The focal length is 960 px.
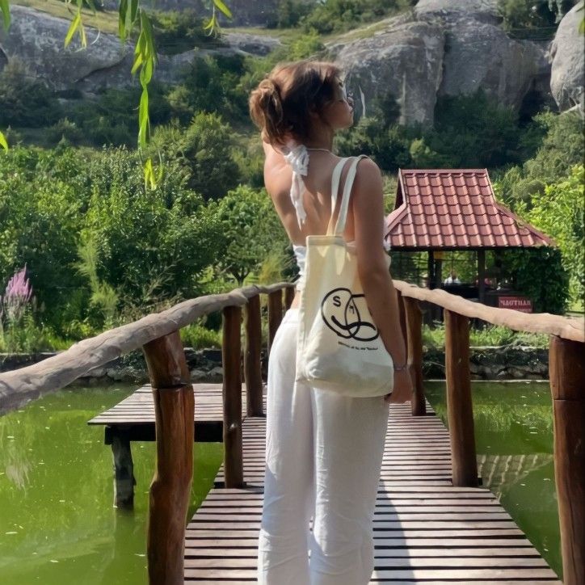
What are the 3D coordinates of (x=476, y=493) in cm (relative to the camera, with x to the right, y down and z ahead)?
(67, 73, 347)

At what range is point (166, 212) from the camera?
14023mm

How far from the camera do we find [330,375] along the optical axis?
5.36ft

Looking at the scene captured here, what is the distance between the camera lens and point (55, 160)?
2681 centimetres

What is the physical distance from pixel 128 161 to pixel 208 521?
66.2ft

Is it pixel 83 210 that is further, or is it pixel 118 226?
pixel 83 210

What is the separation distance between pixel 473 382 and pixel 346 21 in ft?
140

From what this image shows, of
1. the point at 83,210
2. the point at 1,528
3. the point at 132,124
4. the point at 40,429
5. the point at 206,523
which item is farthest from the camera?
the point at 132,124

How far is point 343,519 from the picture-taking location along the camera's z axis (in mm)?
1740

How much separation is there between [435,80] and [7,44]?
2021 cm

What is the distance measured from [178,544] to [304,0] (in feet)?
185

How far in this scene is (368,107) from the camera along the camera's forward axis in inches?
1535

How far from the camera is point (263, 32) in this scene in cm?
5309

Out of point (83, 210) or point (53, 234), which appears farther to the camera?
point (83, 210)

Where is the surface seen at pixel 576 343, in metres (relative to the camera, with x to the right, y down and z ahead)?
(0.53, 0.09, 1.78)

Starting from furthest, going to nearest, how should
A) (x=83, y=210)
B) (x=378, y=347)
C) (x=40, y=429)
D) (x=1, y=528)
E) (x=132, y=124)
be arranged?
(x=132, y=124), (x=83, y=210), (x=40, y=429), (x=1, y=528), (x=378, y=347)

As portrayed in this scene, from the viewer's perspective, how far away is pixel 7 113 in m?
41.6

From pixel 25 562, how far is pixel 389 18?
45728 mm

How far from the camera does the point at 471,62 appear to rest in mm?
41812

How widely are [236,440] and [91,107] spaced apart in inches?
1579

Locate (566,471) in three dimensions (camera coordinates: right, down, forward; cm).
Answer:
(53, 35, 186)

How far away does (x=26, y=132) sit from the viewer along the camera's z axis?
40.4 metres

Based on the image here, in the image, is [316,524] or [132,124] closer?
[316,524]
